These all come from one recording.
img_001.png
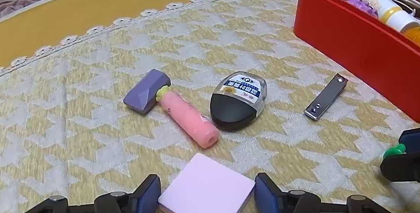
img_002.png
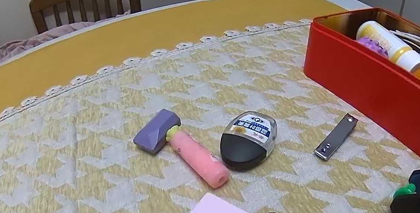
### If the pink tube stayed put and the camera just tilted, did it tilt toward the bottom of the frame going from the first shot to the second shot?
no

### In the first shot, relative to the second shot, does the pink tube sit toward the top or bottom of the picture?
top

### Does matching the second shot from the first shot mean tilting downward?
no

